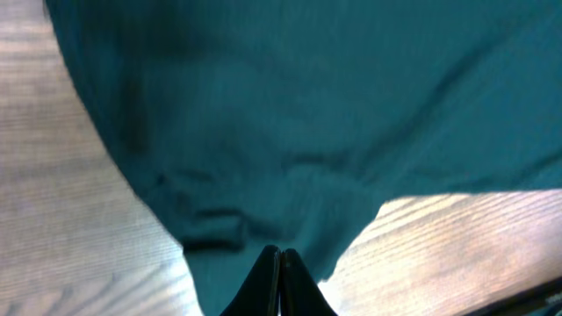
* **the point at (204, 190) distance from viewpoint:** 0.201 metres
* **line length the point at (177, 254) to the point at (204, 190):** 0.057 metres
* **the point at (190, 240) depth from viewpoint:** 0.212 metres
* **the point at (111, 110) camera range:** 0.165 metres
